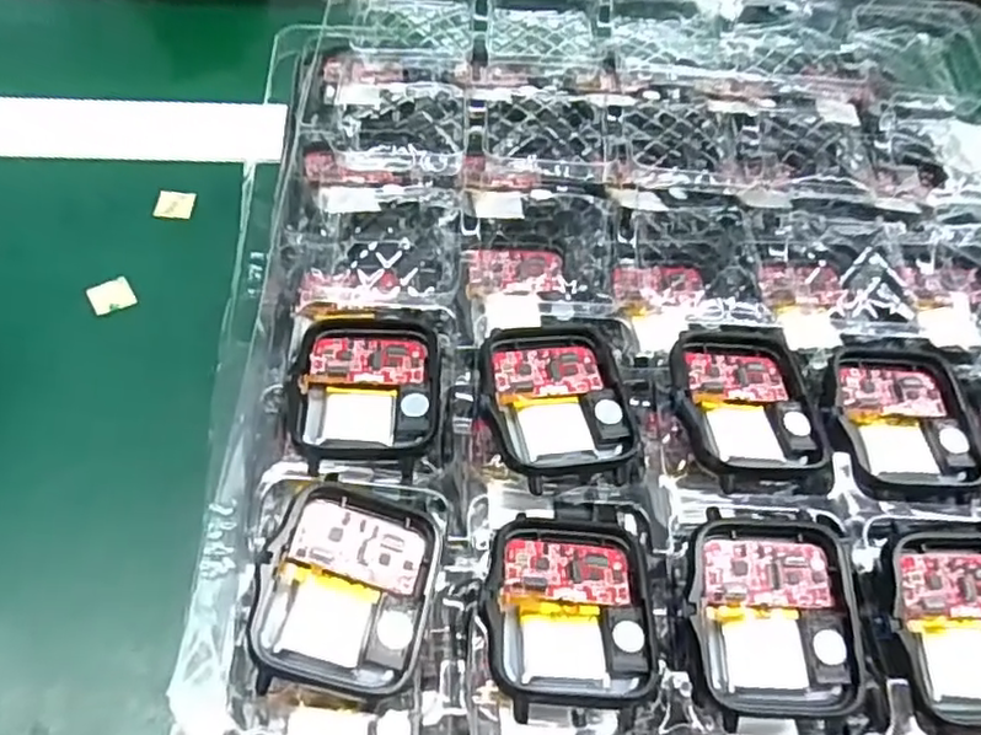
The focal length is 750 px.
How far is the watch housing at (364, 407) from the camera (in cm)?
19.7
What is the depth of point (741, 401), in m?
0.20
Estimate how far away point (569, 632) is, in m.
0.17
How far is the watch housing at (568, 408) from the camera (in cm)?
19.8
